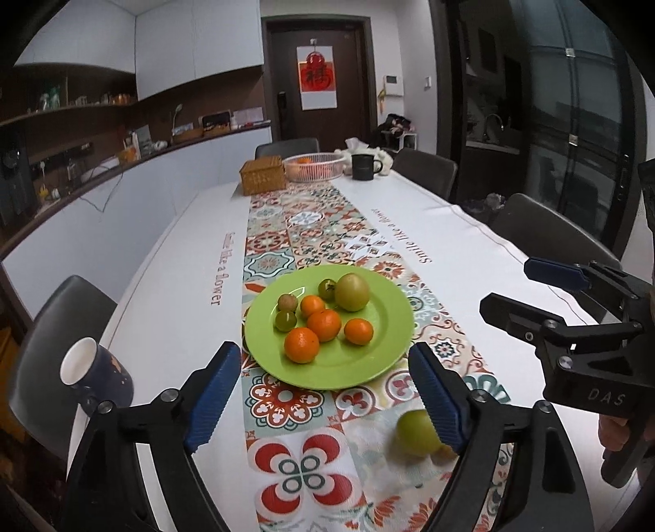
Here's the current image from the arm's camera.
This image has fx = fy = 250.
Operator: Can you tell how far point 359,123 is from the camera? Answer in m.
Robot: 2.113 m
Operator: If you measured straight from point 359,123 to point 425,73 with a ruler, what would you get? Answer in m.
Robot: 0.869 m
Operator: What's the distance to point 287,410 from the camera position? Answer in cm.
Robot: 23.6 cm
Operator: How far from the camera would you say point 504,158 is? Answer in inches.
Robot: 69.1 in
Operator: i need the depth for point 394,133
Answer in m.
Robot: 1.799 m
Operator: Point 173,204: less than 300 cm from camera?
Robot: yes
